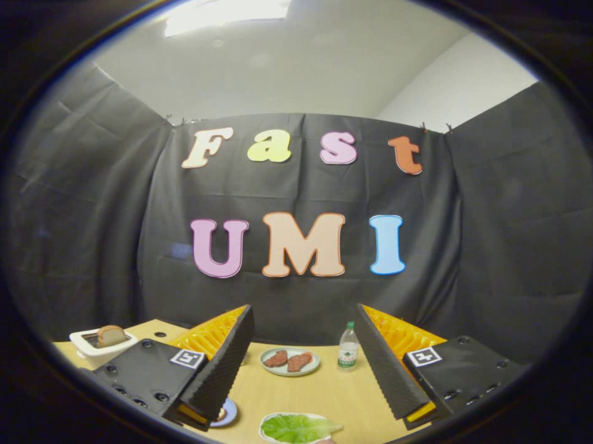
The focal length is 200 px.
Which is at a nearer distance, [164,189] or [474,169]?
[474,169]

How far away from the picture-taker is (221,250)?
883 millimetres

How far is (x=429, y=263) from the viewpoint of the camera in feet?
2.401

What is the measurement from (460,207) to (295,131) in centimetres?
96.7

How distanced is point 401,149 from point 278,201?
0.717 m

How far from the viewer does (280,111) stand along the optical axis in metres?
2.132

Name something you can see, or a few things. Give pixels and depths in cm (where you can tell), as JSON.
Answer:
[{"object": "small water bottle", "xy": [348, 346]}, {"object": "small blue plate", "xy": [230, 411]}, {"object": "white toaster", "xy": [97, 346]}, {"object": "pale green plate", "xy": [291, 362], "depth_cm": 51.0}, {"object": "leafy greens", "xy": [298, 428]}, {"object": "table", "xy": [304, 388]}]

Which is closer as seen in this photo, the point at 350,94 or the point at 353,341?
the point at 353,341

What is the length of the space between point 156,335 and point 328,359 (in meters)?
0.696

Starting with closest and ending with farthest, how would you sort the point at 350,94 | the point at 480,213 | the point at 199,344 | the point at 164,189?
the point at 199,344 → the point at 480,213 → the point at 164,189 → the point at 350,94

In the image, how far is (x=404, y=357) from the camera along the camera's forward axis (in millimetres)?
61

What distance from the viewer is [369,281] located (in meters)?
0.796

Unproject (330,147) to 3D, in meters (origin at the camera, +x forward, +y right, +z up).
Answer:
(0.943, 0.163, 0.434)

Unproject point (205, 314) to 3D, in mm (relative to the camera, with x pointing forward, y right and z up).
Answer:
(811, -450, -506)

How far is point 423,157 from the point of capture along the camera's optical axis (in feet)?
2.887

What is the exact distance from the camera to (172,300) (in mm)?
809

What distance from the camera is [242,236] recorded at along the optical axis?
34.94 inches

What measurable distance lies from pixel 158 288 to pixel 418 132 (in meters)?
1.748
